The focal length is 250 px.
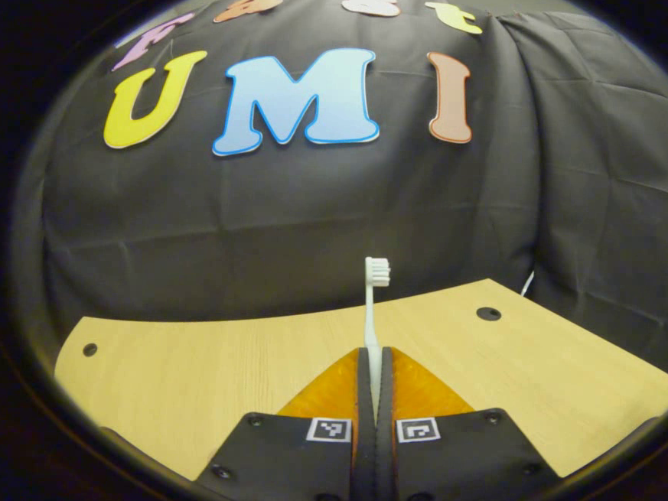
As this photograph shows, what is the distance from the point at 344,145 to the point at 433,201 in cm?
26.7

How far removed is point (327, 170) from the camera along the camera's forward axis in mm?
528

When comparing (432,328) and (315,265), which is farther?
(315,265)

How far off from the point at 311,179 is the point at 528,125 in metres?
0.705

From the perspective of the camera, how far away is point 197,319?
0.550 metres

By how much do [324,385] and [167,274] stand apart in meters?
0.592

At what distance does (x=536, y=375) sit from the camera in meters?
0.235

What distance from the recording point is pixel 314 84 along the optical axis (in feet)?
1.502

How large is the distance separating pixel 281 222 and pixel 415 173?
13.27 inches

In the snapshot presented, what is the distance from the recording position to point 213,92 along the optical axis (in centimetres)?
42.4

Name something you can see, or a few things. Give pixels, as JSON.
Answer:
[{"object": "toothbrush", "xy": [372, 311]}, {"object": "booth wall", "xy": [597, 196]}]

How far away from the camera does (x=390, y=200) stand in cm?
55.3

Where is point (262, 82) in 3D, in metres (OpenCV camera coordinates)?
(-0.192, -0.449, 0.437)

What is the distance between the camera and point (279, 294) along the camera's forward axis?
582 mm

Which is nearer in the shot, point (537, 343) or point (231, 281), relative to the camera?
point (537, 343)

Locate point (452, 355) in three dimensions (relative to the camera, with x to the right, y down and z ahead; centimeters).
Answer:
(17.7, 18.7, 31.4)

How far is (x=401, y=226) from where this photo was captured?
1.864 ft

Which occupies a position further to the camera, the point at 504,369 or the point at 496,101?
the point at 496,101
